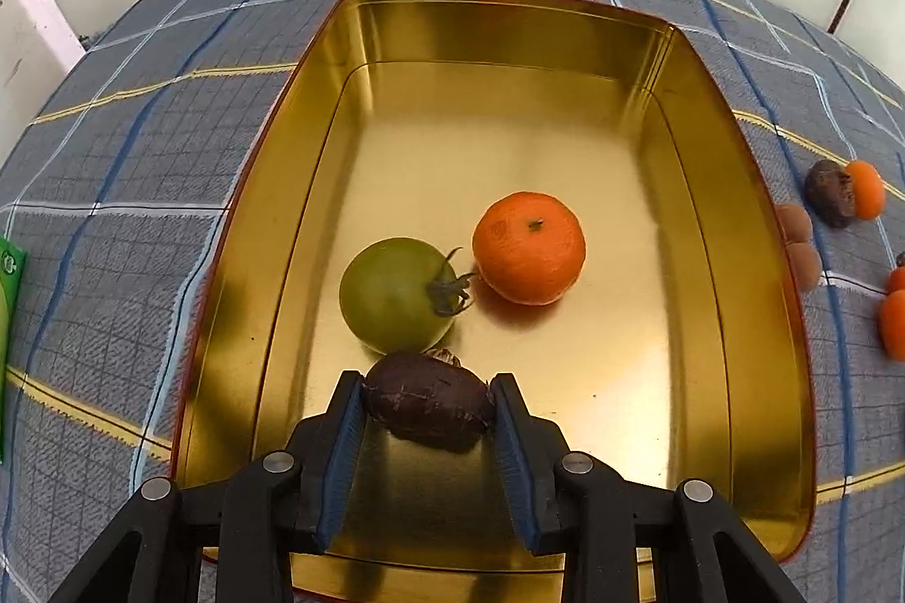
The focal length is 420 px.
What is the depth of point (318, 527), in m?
0.062
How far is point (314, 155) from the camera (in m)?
0.172
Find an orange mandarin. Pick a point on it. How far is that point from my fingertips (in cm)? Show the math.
Where the fingertips would meet: at (424, 383), depth: about 13.1 cm
Orange mandarin: at (528, 249), depth: about 12.6 cm
Forward = object depth - fingertip depth = 12.6 - 13.1 = -0.5 cm
Right of the fingertips: about 3.2 cm
Down from the fingertips: about -4.3 cm
Total distance = sqrt(forward^2 + right^2 + down^2) = sqrt((-0.5)^2 + 3.2^2 + (-4.3)^2) = 5.4 cm
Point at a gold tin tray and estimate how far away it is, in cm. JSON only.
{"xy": [686, 303], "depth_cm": 14.5}
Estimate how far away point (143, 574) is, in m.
0.041
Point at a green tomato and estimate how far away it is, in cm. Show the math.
Location: (395, 292)
Edge pixels: (338, 296), (470, 296)
Apparent size = 470 - 338 = 132 px
Real size: about 4.0 cm
Distance = focal length * real size / apparent size = 420 * 4.0 / 132 = 12.7 cm
